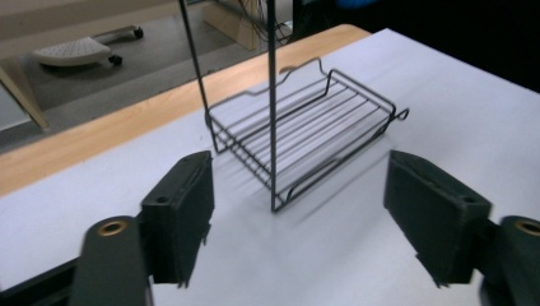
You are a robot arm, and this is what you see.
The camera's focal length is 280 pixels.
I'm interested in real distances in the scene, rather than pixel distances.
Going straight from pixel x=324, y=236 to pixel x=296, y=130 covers 5.9 in.
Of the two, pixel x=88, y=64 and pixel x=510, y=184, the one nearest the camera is pixel x=510, y=184.
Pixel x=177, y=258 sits 2.7 in from the camera.
